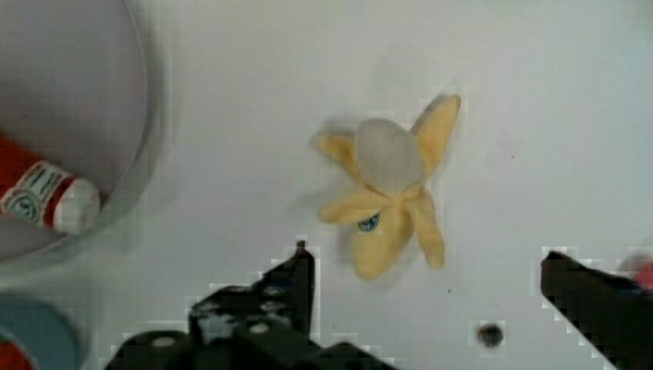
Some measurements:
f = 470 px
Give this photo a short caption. Soft peeled-banana toy on white surface
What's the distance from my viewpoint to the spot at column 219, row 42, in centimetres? 34.3
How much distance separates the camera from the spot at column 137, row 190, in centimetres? 33.7
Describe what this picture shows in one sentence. A soft toy shaped like a peeled banana lies on a white surface between black gripper jaws, with a round container holding a red and white item on the left.
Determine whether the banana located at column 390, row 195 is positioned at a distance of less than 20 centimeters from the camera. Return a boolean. false
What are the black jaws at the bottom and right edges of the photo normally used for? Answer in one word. Gripping
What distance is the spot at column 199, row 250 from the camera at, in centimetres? 33.2
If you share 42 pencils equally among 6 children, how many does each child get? Seven pencils each
